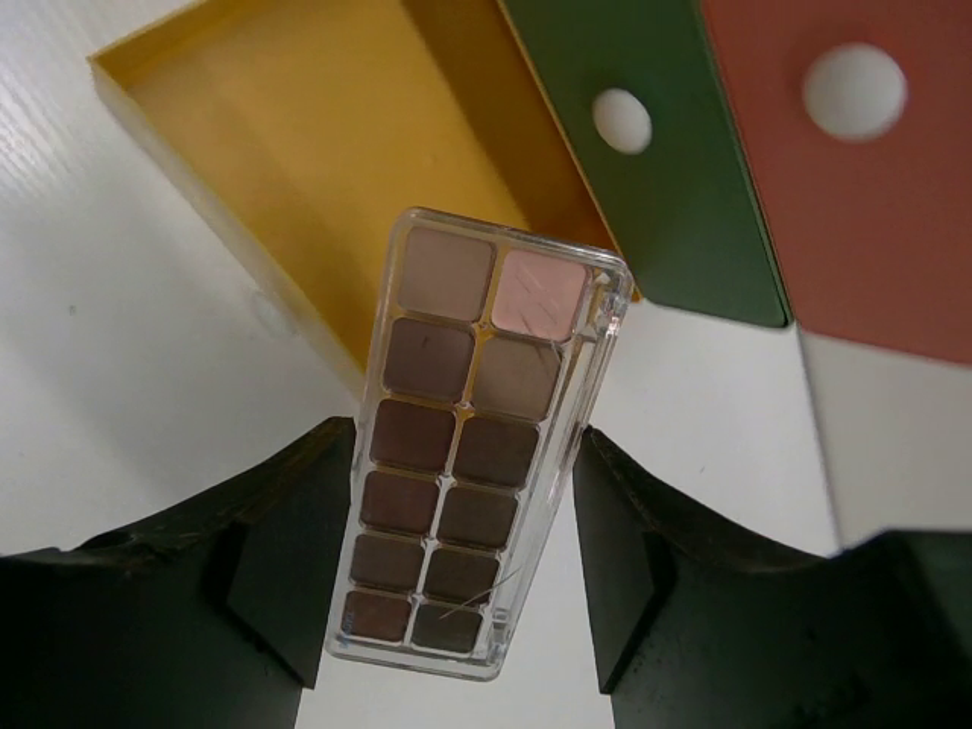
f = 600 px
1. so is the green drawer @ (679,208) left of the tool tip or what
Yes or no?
No.
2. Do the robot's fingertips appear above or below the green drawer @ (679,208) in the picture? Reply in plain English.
In the picture, the robot's fingertips are below the green drawer @ (679,208).
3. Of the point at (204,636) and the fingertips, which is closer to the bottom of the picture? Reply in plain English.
The point at (204,636) is closer to the bottom edge than the fingertips.
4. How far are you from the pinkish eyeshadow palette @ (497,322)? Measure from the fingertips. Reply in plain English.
Estimated at 0.032 m.
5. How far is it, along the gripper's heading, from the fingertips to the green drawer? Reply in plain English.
The green drawer: 0.100 m.
